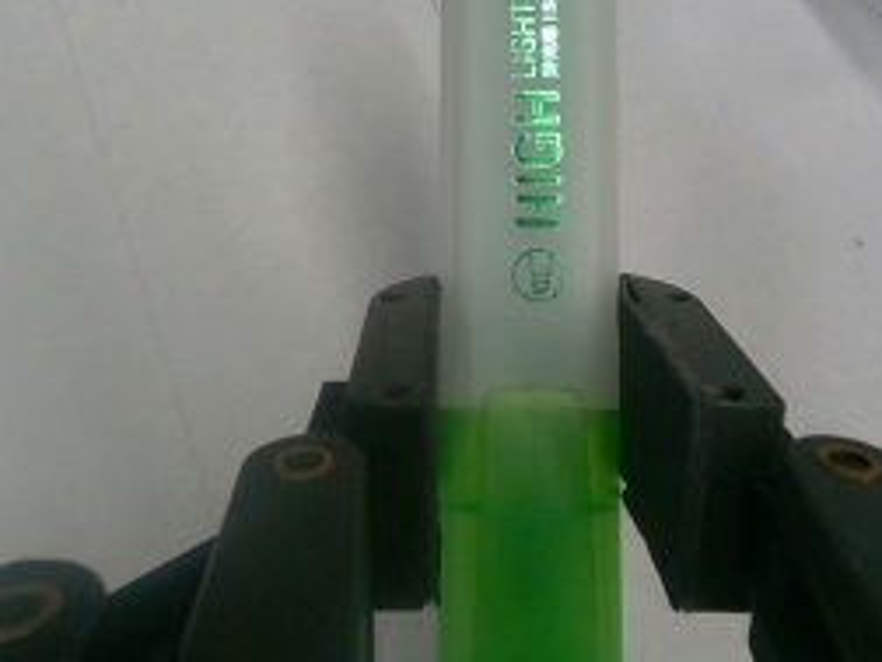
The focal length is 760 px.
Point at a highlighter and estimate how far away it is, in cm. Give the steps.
Pixel: (530, 551)
Edges: (444, 298), (615, 296)
Apparent span = sqrt((615 - 444)^2 + (298 - 296)^2) = 171 px
True span: about 1.9 cm
Distance = focal length * true span / apparent span = 760 * 1.9 / 171 = 8.4 cm
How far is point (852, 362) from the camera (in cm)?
16.5
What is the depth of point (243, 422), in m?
0.163
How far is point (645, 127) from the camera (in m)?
0.184
